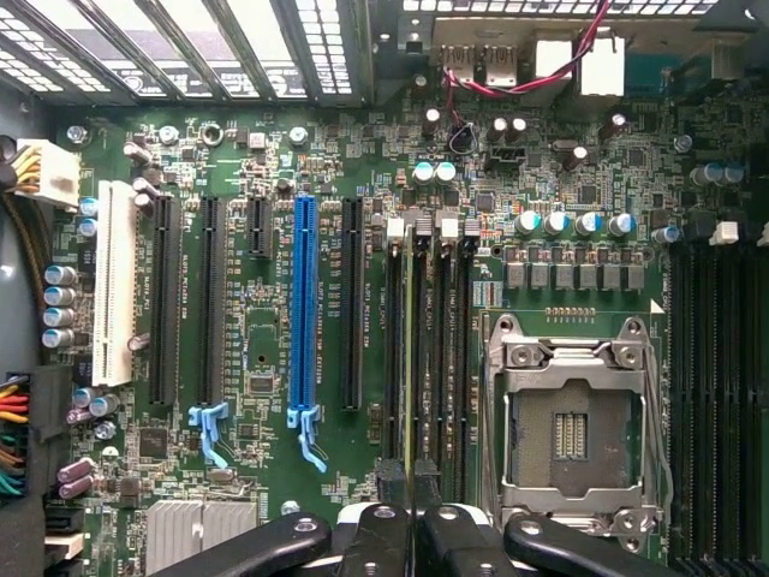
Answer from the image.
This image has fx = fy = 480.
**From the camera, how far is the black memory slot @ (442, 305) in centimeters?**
20.9 centimeters

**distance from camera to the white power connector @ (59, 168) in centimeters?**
20.0 centimeters

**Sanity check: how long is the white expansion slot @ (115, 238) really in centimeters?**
8.7 centimeters

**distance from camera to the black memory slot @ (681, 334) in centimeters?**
20.5 centimeters

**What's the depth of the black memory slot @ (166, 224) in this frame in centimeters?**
20.4 centimeters

